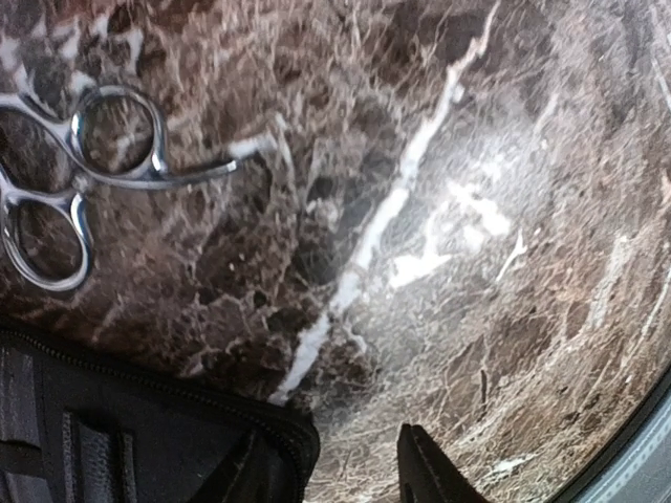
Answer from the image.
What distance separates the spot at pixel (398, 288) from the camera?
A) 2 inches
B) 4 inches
B) 4 inches
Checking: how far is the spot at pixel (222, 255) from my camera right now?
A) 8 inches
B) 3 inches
B) 3 inches
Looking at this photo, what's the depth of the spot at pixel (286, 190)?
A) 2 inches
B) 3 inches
B) 3 inches
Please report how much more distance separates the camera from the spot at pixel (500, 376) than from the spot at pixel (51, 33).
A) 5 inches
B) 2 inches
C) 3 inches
B) 2 inches
